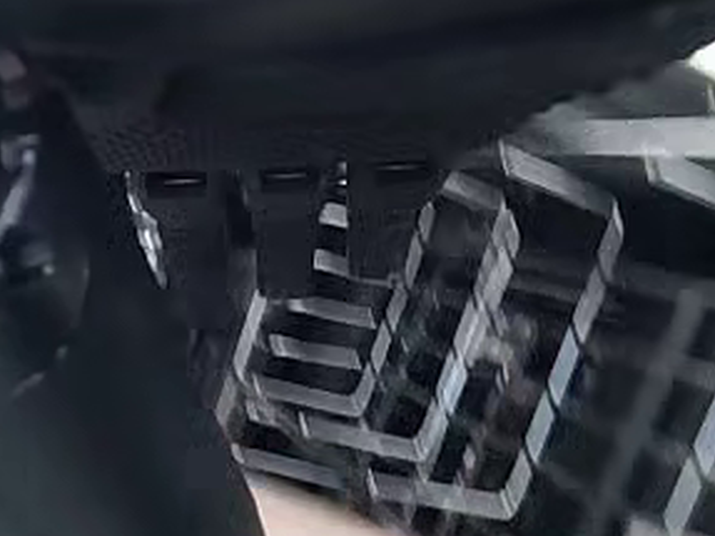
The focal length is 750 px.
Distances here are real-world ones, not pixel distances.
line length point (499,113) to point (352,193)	45 mm
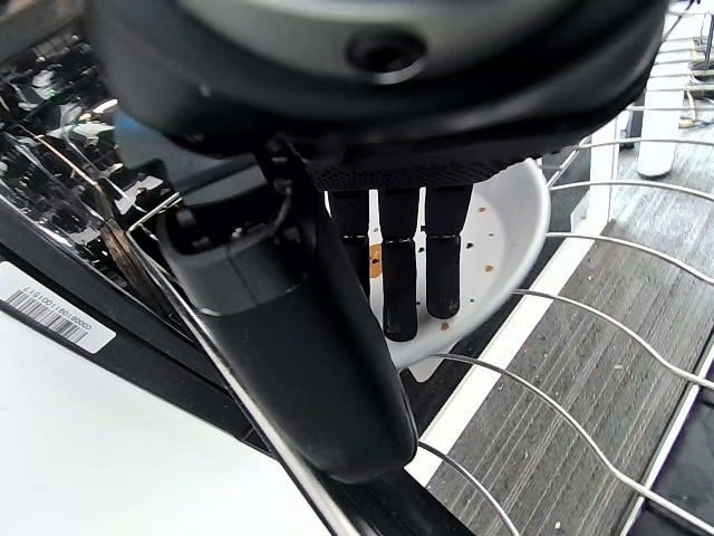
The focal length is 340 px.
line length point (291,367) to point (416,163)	44 mm
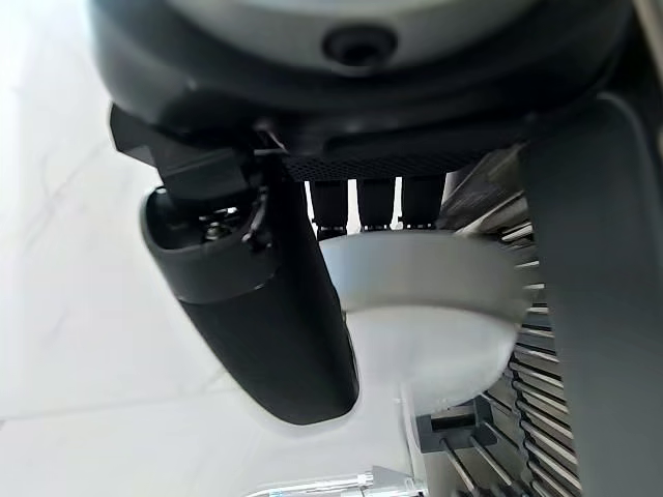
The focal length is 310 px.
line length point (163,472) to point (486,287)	627 mm
